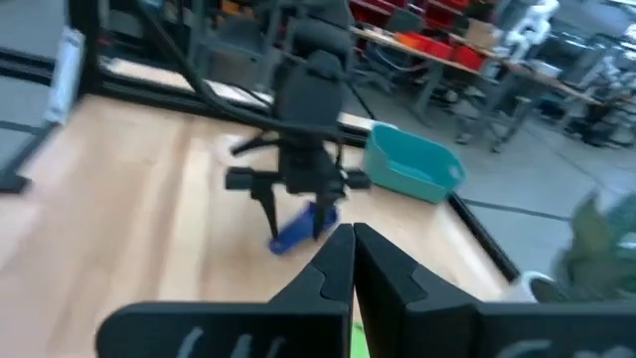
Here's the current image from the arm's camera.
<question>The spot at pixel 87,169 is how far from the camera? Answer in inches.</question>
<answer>16.7 in</answer>
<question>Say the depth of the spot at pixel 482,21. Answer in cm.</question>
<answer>398.0 cm</answer>
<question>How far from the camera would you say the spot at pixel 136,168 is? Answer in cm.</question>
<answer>45.7 cm</answer>
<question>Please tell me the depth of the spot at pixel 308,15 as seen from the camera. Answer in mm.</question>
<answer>346 mm</answer>
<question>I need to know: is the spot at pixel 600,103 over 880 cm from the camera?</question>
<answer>no</answer>
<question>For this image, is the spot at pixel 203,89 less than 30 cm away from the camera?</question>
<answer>no</answer>
